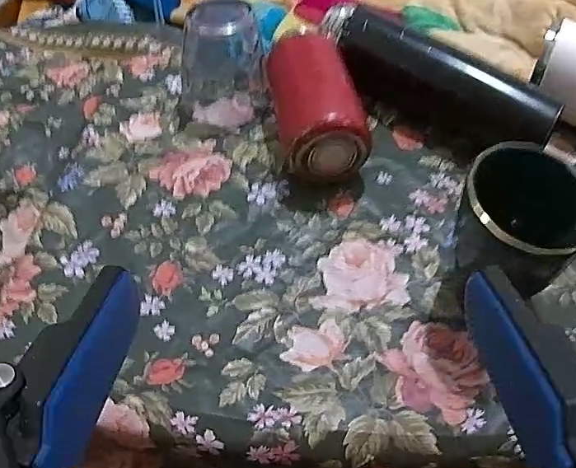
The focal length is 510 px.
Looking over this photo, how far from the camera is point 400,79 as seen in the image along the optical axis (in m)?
0.368

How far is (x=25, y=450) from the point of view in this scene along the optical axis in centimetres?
7.0

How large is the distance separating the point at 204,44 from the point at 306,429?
0.265 metres

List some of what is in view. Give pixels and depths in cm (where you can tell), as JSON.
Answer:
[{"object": "floral tablecloth", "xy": [14, 221], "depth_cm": 36.8}, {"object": "clear glass", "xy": [222, 60]}]

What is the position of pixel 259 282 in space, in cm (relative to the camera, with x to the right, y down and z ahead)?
(-1.7, 2.9, 30.6)

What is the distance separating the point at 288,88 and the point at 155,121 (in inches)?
4.84

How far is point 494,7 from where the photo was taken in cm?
66.7

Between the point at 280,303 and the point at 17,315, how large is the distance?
16.4cm

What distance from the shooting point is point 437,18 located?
673 millimetres

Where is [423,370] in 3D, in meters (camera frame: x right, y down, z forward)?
(0.075, 0.079, 0.272)

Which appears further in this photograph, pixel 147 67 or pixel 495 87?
pixel 147 67

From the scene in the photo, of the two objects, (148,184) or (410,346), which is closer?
(410,346)

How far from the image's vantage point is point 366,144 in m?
0.323

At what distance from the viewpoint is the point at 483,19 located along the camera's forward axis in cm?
66.8

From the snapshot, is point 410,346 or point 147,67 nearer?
point 410,346

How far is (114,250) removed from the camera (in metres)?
0.317

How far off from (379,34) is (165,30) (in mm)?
331

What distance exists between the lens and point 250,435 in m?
0.251
